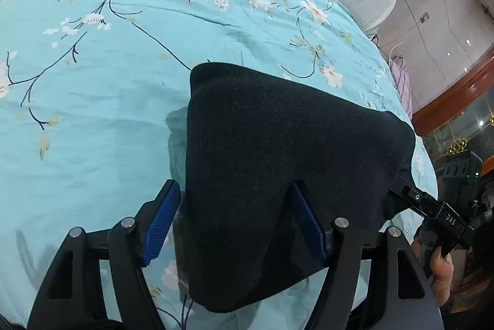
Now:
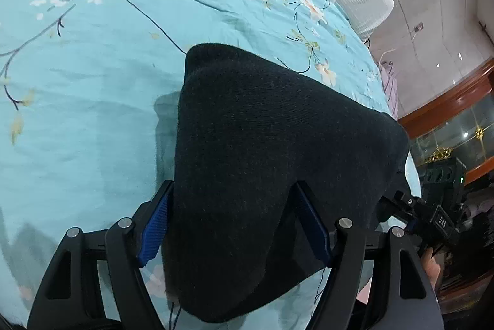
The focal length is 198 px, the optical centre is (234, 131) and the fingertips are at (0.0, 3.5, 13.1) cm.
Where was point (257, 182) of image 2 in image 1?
[254, 183]
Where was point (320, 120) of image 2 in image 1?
[318, 122]
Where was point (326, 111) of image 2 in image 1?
[323, 114]
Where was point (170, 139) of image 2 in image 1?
[182, 148]
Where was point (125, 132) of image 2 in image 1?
[142, 145]
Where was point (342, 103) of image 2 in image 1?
[339, 105]
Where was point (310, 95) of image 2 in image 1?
[303, 101]
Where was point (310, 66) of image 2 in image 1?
[315, 70]
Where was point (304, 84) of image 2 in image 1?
[298, 91]
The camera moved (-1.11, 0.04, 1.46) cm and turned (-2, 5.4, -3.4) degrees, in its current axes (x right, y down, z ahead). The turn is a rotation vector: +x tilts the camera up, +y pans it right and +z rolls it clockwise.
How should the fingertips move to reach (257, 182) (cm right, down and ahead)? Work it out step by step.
Same point in image 1: (254, 183)
Lens distortion: small
Without the rotation = (254, 183) rotated by (2, -5.4, 3.4) degrees = (232, 176)
Parallax in x = 232 - 257 = -25 px
Pixels from centre = 232 - 234 = -2 px
Depth = (focal length * move right - pixels from centre * move ahead) / parallax = (198 * (-1.11) - (-2) * 1.46) / (-25) = (-219.78 - (-2.92)) / (-25) = -216.86 / (-25) = 8.7 cm
Right of the camera = (x - centre x) * depth / focal length = (257 - 234) * 8.7 / 198 = 1.0 cm
Down from the camera = (y - centre y) * depth / focal length = (182 - 131) * 8.7 / 198 = 2.2 cm
From the fingertips = (right, down, depth) - fingertips = (1.0, 2.2, 8.7) - (0.0, 3.5, 13.1) = (1.0, -1.3, -4.4) cm
Between the fingers? no
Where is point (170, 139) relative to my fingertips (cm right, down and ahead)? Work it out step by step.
Same point in image 1: (182, 148)
Lens distortion: small
Without the rotation = (182, 148) rotated by (2, -5.4, 3.4) degrees = (161, 138)
Parallax in x = 161 - 170 = -9 px, too small to triangulate
Depth by eye: about 12.8 cm
Right of the camera: about -4.3 cm
Down from the camera: about 0.5 cm
From the fingertips = (right, down, depth) - fingertips = (-4.3, 0.5, 12.8) - (0.0, 3.5, 13.1) = (-4.3, -3.0, -0.3) cm
Between the fingers? no
